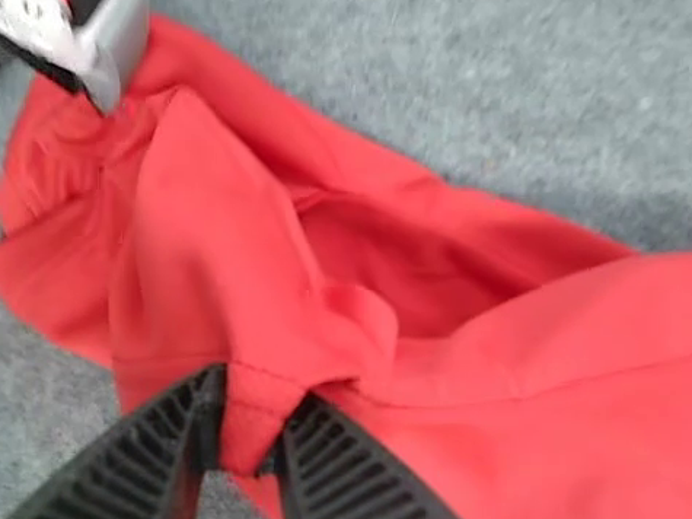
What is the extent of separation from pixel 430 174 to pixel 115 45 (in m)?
0.113

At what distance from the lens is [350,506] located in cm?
9.4

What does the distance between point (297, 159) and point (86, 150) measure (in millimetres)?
71

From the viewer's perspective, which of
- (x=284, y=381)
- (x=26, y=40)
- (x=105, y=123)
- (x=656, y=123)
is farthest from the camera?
(x=656, y=123)

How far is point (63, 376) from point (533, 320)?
185mm

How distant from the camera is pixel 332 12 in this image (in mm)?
293

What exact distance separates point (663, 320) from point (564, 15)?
0.143 metres

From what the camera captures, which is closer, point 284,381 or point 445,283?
point 284,381

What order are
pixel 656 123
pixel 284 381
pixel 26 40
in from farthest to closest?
pixel 656 123
pixel 26 40
pixel 284 381

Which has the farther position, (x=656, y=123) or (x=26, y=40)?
(x=656, y=123)

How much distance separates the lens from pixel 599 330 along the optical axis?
0.650 ft

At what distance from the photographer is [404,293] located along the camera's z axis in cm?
23.1

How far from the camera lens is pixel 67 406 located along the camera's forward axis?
25.9 centimetres

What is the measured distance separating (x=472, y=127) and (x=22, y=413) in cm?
21.6

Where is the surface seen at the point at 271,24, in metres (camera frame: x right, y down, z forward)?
(-0.033, -0.106, 0.296)

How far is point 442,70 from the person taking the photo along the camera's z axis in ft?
0.917

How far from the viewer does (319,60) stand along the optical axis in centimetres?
28.8

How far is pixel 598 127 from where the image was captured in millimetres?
265

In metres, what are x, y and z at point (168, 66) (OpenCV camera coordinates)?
(-0.061, -0.066, 0.225)

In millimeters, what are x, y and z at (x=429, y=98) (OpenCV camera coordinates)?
(35, -67, 277)

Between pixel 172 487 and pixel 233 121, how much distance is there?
156mm

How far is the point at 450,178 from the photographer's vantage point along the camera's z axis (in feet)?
0.872

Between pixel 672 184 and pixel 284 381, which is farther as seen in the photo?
pixel 672 184
